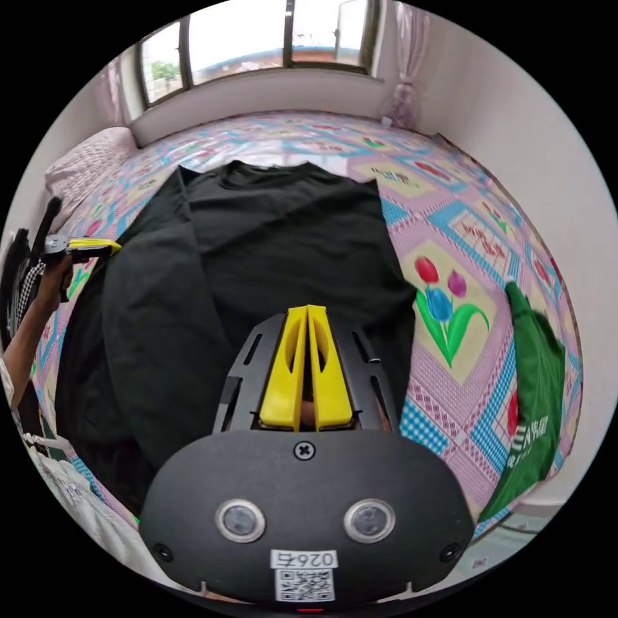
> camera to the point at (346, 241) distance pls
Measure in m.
0.280 m
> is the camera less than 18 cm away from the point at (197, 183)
nope
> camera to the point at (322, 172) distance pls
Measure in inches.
15.6 in
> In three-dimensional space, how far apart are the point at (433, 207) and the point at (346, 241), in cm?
32.8 cm
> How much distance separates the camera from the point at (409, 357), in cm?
21.2 cm
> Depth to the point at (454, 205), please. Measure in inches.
15.1 in
